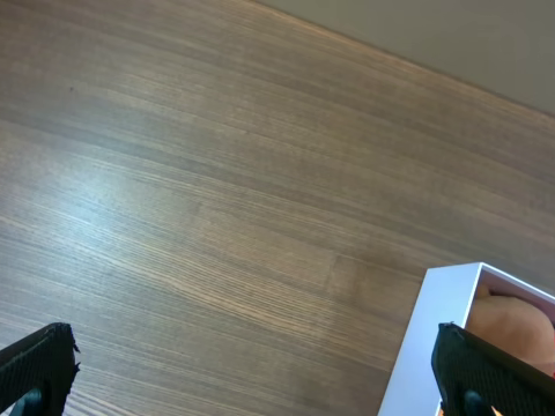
The gap between the jaw tips and the brown plush is about 35 cm.
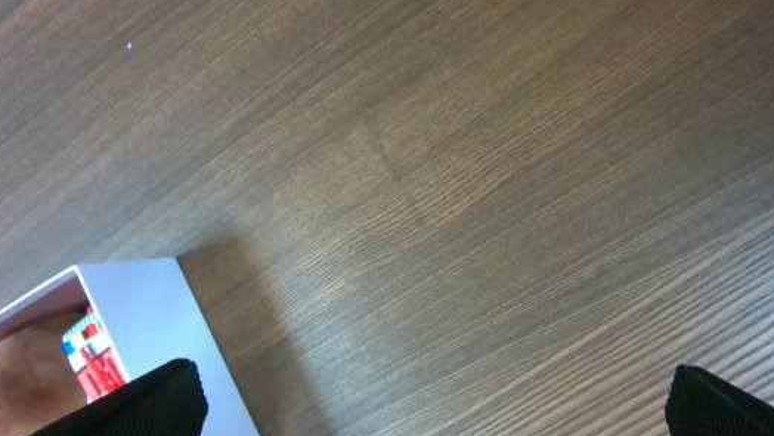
The gap between the jaw tips and the brown plush is about 37 cm.
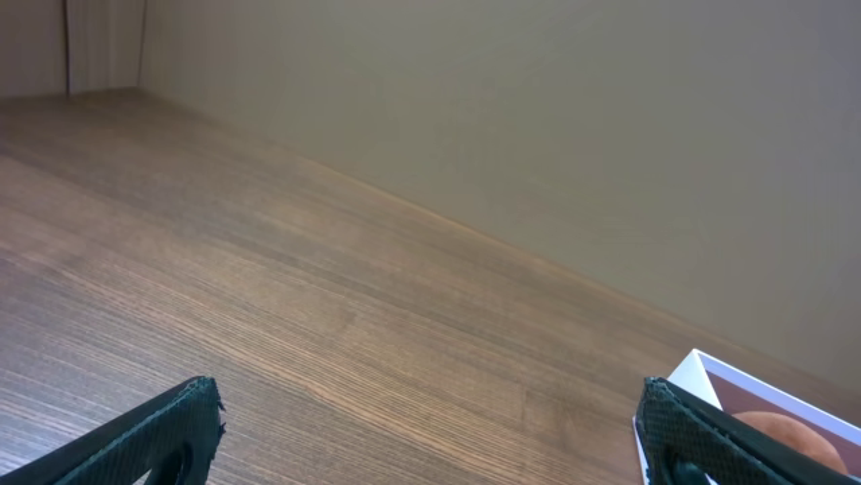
The gap between the jaw tips and the brown plush is about 37 cm.
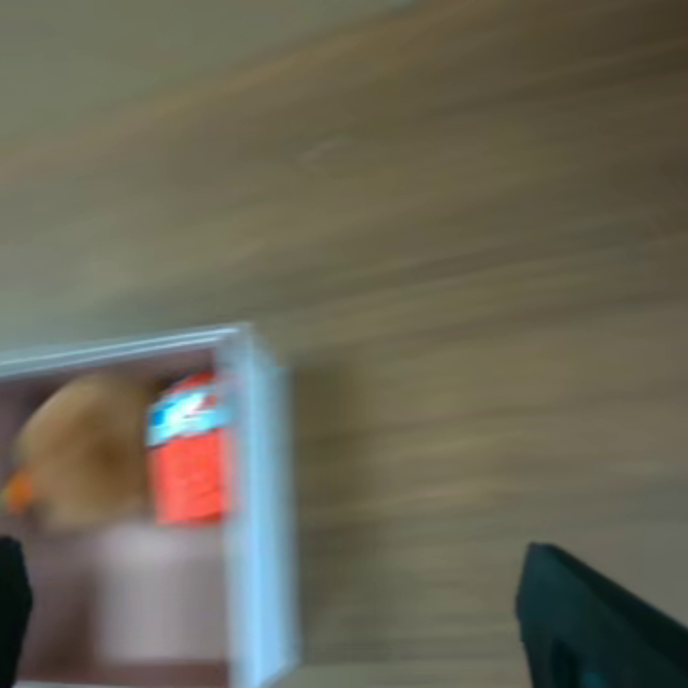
The gap between the jaw tips and the container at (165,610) is about 37 cm.
